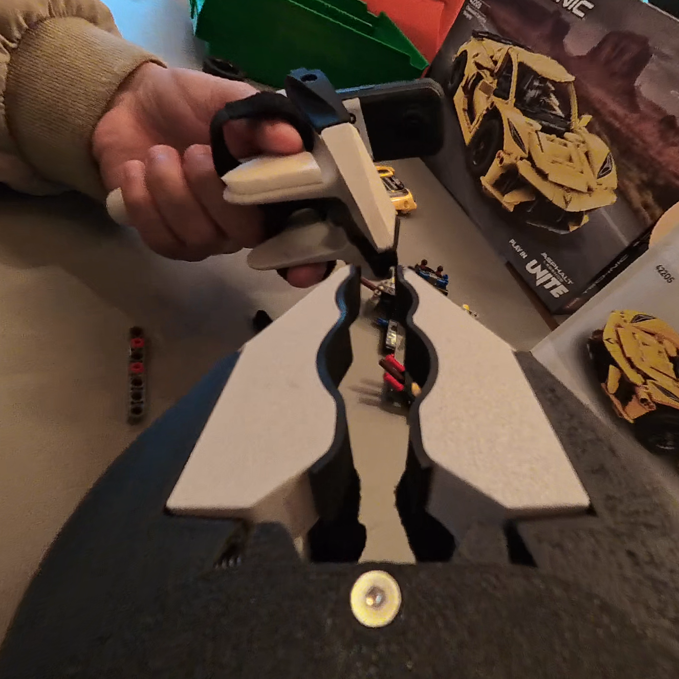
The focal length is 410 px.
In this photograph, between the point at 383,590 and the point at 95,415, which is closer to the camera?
the point at 383,590

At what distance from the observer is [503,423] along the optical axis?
0.075 metres

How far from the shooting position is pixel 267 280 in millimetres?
312

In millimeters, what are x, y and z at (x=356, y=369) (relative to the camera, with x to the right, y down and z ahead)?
(14, 20, 290)

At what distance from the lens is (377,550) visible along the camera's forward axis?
219 millimetres

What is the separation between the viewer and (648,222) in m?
0.350

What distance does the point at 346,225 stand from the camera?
18.6cm

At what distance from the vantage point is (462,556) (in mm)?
57

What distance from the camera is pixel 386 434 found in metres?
0.265

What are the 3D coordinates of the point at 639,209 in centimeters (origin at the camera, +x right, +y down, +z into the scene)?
(28.6, -12.4, 35.4)

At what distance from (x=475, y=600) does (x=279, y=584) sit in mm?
24

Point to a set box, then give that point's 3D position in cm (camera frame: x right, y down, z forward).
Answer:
(583, 121), at (25.3, -22.6, 38.6)

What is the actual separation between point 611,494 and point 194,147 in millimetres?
217

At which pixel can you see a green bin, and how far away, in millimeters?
[285, 20], 468 millimeters

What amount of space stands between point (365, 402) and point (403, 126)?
0.181 meters

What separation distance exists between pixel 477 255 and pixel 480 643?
1.518 ft

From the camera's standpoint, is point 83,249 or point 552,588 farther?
point 83,249

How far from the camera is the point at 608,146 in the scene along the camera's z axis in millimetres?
370
